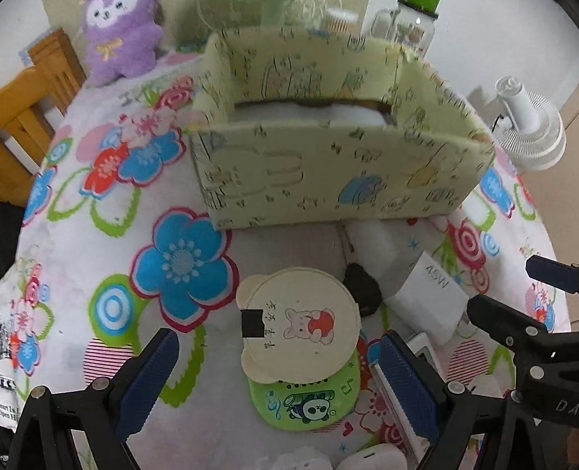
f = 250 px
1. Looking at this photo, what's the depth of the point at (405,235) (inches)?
8
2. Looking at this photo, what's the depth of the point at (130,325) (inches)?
6
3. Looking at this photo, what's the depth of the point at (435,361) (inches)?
6
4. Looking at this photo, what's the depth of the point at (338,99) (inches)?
10
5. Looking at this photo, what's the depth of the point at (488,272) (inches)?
8
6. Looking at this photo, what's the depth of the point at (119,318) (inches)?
6
